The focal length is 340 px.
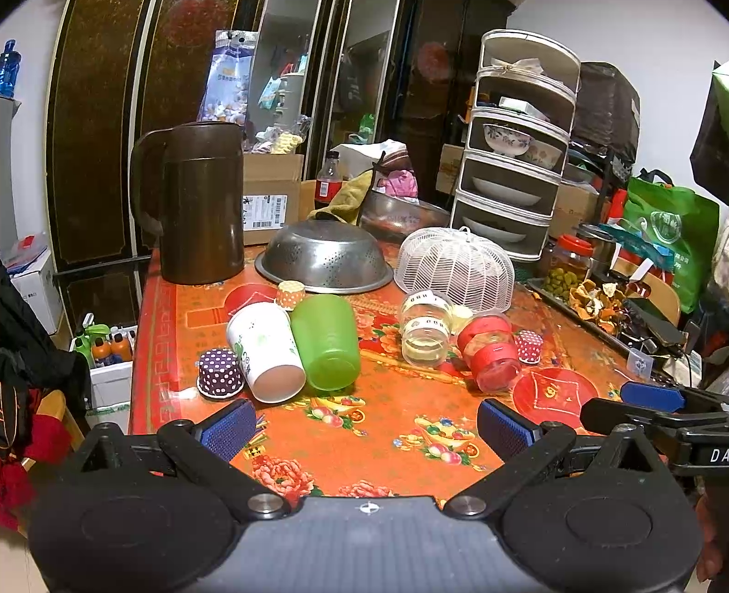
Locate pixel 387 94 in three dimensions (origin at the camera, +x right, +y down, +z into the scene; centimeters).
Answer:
(8.8, -78.5, 116.5)

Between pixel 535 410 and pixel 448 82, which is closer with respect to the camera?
pixel 535 410

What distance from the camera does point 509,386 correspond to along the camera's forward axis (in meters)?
0.377

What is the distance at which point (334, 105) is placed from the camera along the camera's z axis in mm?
1108

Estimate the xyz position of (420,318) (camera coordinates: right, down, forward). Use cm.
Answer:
(6.2, 2.4, 37.7)

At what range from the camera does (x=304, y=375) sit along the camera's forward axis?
0.299m

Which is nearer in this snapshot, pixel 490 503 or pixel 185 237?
pixel 490 503

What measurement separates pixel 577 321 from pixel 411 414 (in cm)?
45.9

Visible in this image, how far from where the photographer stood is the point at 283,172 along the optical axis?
65.1 centimetres

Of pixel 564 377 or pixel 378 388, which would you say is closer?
pixel 378 388

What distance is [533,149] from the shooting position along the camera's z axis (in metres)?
0.612

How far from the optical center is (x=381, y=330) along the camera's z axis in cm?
45.4

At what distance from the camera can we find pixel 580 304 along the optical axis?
0.571 metres

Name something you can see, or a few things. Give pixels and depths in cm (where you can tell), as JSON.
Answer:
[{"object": "white paper cup", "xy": [267, 350], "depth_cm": 28.8}, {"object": "purple dotted cup", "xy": [218, 373], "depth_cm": 28.7}, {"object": "clear jar", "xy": [424, 331]}, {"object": "red-banded jar", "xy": [489, 352], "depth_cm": 34.1}, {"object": "green cup", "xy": [326, 348], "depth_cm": 30.8}, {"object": "table", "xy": [393, 411], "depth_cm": 32.0}]

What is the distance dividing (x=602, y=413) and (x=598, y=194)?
3.555 feet

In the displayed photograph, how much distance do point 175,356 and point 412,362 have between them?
27.4cm

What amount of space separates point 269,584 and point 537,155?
2.558ft

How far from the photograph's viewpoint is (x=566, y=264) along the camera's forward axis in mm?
615
